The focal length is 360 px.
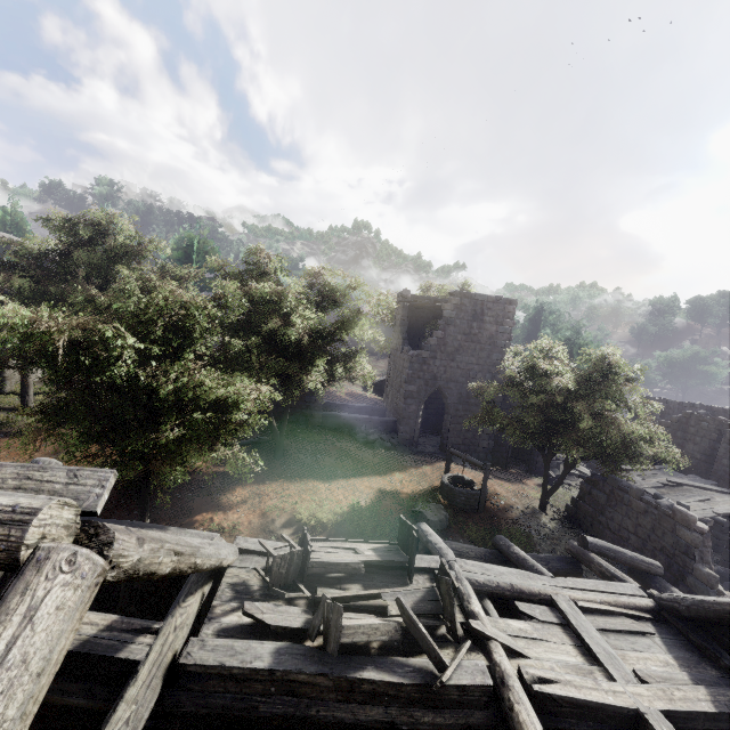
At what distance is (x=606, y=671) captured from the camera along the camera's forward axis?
5902 mm

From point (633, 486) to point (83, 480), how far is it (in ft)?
53.1

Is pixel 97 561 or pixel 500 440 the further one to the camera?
pixel 500 440

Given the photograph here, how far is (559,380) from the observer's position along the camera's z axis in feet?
45.4

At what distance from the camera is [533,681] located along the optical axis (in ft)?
17.8

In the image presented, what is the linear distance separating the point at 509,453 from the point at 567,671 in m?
19.3

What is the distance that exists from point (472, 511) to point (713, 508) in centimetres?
969

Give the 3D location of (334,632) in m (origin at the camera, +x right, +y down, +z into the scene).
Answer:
(-0.41, 3.64, 4.97)

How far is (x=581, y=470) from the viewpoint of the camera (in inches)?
999

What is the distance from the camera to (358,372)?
1570 centimetres

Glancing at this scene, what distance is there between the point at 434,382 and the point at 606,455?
373 inches

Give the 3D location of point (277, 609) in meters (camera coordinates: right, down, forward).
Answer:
(-1.36, 3.82, 5.70)

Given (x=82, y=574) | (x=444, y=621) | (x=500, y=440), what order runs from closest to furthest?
(x=82, y=574) → (x=444, y=621) → (x=500, y=440)

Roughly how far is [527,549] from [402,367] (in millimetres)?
12285

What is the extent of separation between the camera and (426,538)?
930cm

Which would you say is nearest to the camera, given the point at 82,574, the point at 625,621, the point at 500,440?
the point at 82,574

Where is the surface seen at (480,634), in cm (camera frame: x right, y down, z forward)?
(187, 436, 590)

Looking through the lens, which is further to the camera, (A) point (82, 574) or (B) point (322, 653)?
(B) point (322, 653)

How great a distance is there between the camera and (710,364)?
6956cm

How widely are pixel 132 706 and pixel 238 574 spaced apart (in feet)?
8.26

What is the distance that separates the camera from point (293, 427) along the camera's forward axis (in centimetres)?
1995

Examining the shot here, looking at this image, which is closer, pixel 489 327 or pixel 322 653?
pixel 322 653

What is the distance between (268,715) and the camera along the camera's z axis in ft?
15.8
